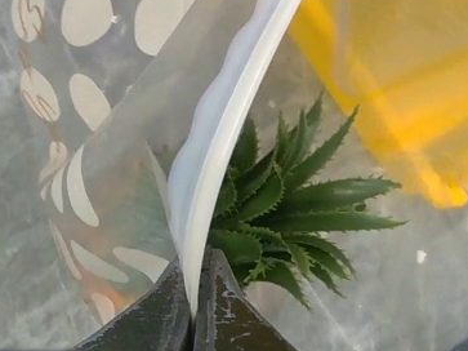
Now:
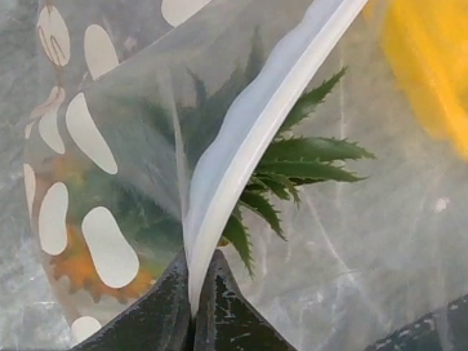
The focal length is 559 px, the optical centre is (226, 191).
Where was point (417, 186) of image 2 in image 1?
[395, 240]
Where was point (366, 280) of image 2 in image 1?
[359, 336]
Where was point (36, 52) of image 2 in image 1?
[30, 132]
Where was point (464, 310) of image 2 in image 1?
out of view
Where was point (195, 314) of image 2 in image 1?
on the gripper
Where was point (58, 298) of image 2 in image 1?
out of view
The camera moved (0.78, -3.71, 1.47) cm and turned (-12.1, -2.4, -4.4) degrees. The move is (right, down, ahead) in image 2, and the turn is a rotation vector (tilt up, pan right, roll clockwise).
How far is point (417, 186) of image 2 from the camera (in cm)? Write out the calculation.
Match in image 1: (395, 240)
Lens distortion: small
Without the rotation = (395, 240) rotated by (12.1, 2.4, 4.4) degrees = (421, 135)
Shift in y = 135 − 186 = -51 px
Pixels from centre = 135 − 191 = -56 px
Depth = (focal length × move down − pixels from centre × move ahead) / shift = (559 × (-3.71) − (-56) × 1.47) / (-51) = (-2073.89 − (-82.32)) / (-51) = -1991.57 / (-51) = 39.1 cm
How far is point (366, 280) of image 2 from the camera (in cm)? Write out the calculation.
Match in image 1: (359, 336)
Lens distortion: small
Without the rotation = (359, 336) rotated by (12.1, 2.4, 4.4) degrees = (372, 226)
Shift in y = 226 − 280 = -54 px
Pixels from centre = 226 − 191 = 35 px
Depth = (focal length × move down − pixels from centre × move ahead) / shift = (559 × (-3.71) − 35 × 1.47) / (-54) = (-2073.89 − 51.45) / (-54) = -2125.34 / (-54) = 39.4 cm
